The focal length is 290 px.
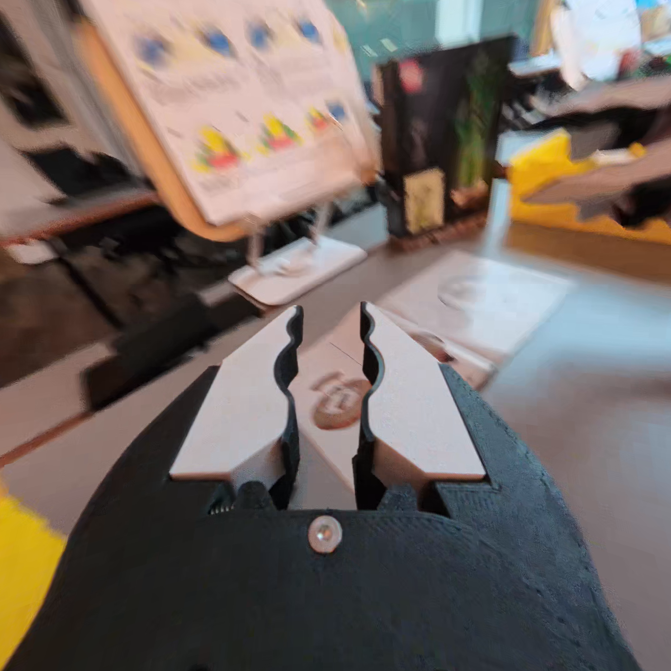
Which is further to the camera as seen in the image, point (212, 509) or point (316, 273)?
point (316, 273)

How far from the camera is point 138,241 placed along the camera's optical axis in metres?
1.861

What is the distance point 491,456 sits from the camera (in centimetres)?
6.7

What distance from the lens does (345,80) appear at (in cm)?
42.4

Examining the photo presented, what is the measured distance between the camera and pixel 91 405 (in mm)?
355

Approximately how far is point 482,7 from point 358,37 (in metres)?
2.785

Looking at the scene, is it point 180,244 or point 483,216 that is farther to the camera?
point 180,244

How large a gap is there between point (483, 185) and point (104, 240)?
4.945 feet

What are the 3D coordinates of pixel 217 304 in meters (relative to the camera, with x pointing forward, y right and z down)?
(0.498, -0.206, -0.055)

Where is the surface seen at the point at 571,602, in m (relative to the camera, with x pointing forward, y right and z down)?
(0.046, 0.037, 0.042)

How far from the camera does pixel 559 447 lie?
0.232m

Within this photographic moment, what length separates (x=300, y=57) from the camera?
1.265 feet

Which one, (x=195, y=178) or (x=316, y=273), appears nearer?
(x=195, y=178)

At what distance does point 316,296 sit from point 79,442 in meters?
0.343

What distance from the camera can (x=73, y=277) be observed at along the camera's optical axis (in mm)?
1456

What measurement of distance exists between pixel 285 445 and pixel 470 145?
21.69 inches

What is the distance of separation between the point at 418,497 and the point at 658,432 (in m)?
0.286

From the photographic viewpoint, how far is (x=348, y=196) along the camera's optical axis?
295.9cm

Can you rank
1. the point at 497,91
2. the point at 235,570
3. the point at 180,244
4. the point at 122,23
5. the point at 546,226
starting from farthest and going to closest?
the point at 180,244 > the point at 546,226 > the point at 497,91 > the point at 122,23 > the point at 235,570

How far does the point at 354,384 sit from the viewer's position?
315 mm

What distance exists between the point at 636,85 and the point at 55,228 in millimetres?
1612

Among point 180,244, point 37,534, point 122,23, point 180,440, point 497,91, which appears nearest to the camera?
point 180,440

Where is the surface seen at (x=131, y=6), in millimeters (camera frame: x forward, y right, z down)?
(290, -210, -338)
